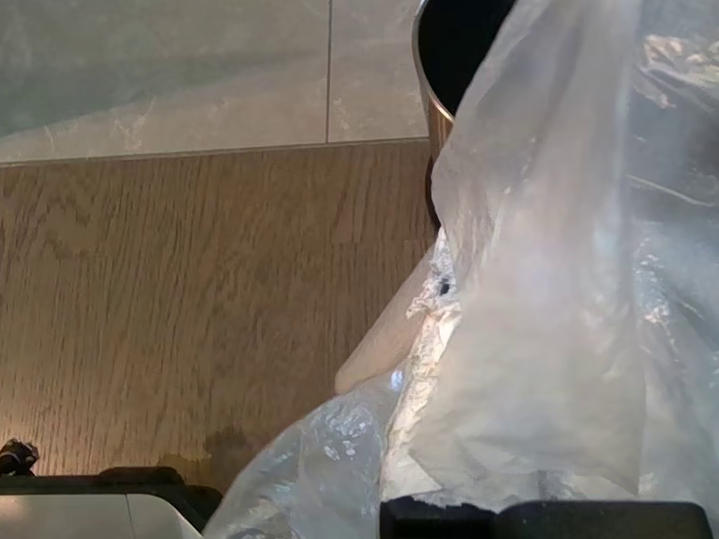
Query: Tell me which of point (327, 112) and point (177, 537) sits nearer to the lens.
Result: point (177, 537)
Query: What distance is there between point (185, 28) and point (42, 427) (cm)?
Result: 53.9 cm
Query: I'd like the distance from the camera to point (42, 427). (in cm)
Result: 75.9 cm
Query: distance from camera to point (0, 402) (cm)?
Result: 77.5 cm
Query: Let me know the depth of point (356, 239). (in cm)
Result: 74.8 cm
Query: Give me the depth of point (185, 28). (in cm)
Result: 87.7 cm
